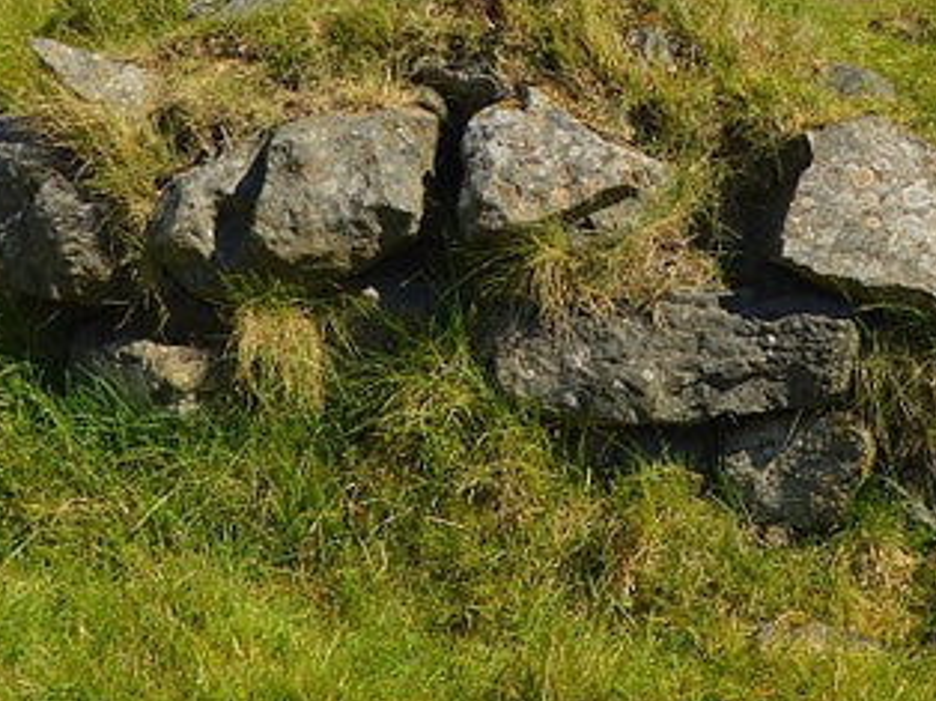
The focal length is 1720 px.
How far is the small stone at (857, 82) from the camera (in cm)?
813.3
